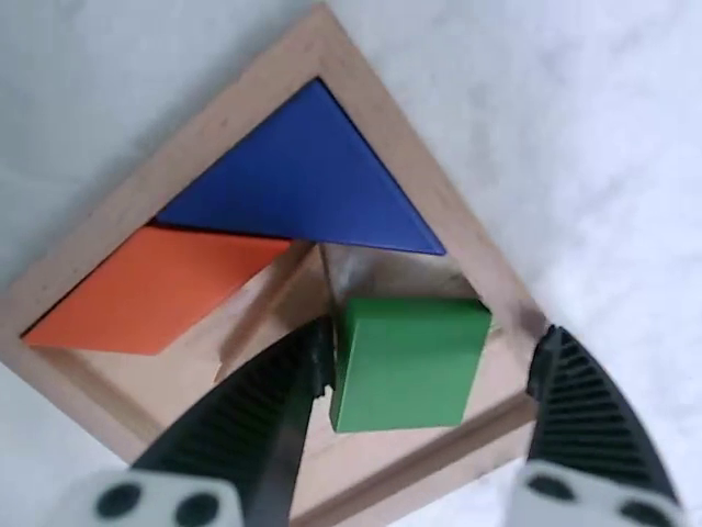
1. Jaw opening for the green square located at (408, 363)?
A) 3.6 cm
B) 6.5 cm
A
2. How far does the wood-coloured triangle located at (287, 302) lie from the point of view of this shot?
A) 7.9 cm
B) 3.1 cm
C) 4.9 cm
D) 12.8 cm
D
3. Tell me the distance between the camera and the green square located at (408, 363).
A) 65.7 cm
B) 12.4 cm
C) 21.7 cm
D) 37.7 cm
B
